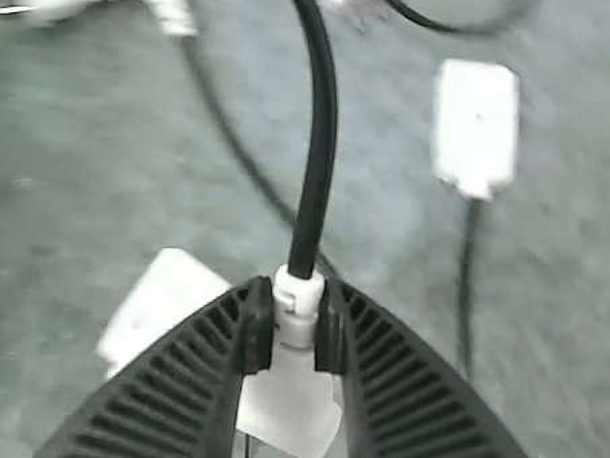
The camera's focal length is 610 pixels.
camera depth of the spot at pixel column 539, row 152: 27.3cm
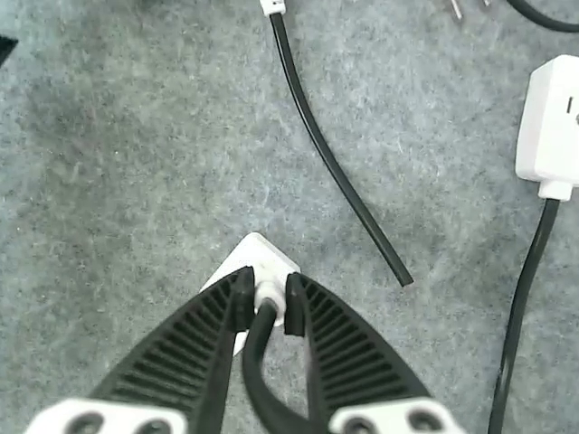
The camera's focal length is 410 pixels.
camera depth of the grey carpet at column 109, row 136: 18.4cm
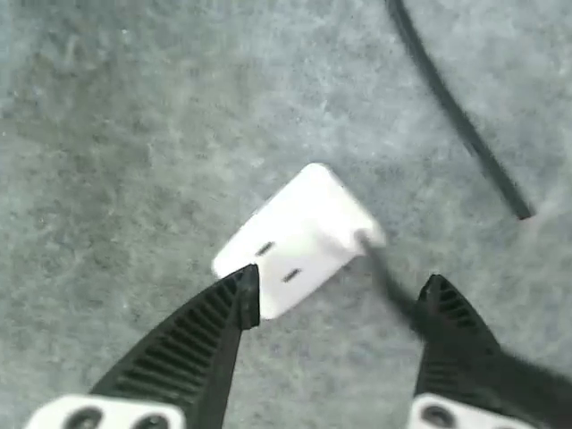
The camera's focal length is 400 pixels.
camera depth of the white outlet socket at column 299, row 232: 14.0cm
